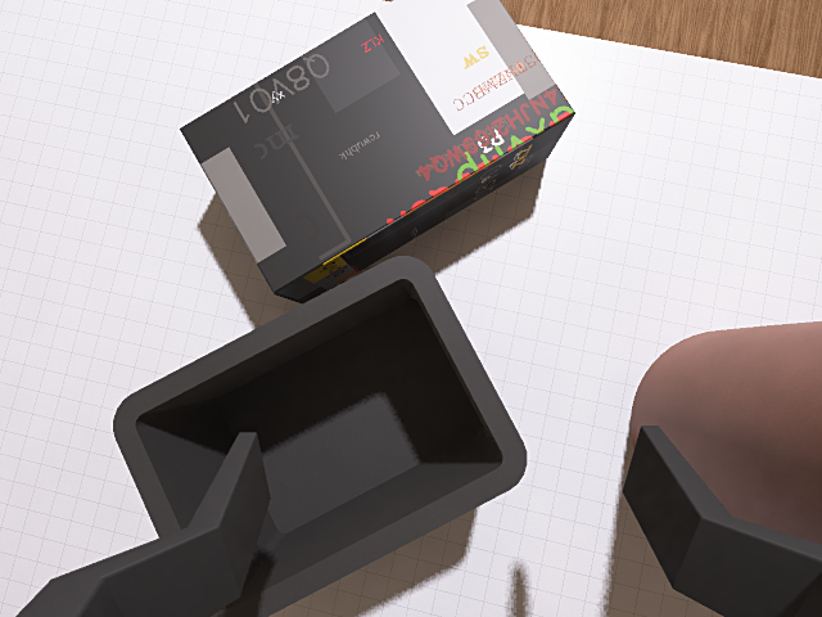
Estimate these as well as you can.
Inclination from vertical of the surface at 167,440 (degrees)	0
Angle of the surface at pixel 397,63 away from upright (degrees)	90
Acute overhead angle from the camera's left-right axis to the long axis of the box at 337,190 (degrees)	31
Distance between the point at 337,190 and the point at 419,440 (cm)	11.0
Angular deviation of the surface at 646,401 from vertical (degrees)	2
